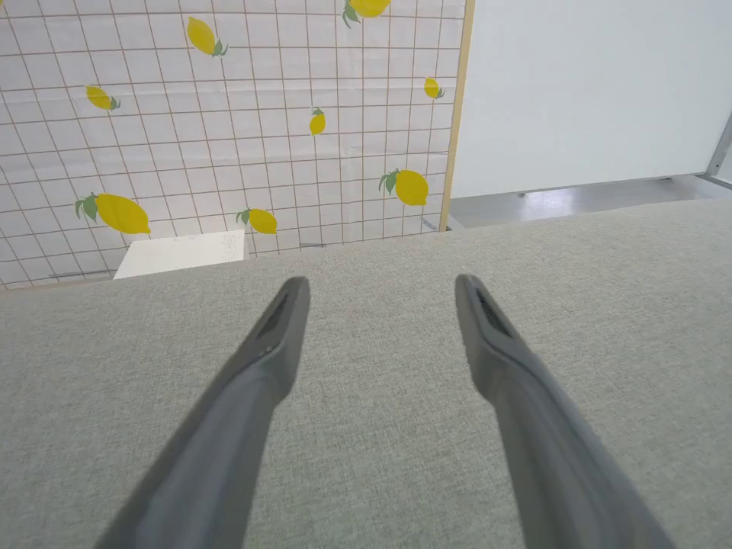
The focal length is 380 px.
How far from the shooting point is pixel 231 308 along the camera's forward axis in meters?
0.25

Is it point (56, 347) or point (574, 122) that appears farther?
point (574, 122)

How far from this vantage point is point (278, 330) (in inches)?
3.42

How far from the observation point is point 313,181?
2.482 ft

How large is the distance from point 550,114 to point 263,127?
2.589 feet

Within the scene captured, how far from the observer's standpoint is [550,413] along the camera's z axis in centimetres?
6.7

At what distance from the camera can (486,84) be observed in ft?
2.97

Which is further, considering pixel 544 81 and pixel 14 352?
pixel 544 81

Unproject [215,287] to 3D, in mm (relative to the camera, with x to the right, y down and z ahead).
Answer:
(-109, 9, 269)

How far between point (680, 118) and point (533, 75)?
610 mm

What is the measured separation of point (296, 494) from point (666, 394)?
0.18 m

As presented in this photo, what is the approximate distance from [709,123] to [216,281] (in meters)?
1.63

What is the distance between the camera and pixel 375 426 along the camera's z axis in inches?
6.74

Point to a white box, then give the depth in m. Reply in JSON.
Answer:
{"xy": [179, 254], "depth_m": 0.702}

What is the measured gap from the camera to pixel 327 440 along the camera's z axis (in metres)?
0.17

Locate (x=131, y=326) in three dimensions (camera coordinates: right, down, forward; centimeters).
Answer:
(-14.7, 3.2, 23.2)

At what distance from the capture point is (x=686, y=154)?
122.5 centimetres

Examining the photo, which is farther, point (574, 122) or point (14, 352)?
point (574, 122)
